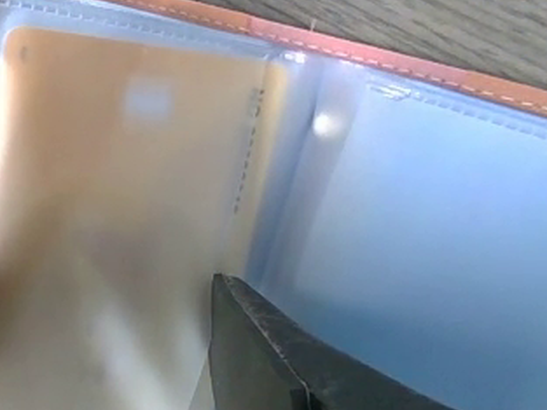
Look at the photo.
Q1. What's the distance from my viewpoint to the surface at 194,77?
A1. 13.1 cm.

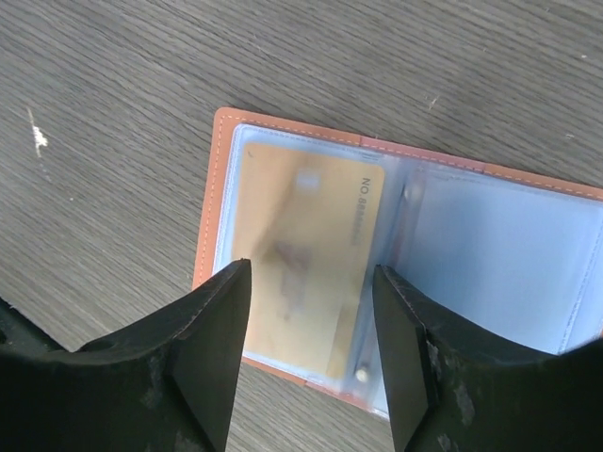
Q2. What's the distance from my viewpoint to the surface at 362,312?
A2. 15.4 cm.

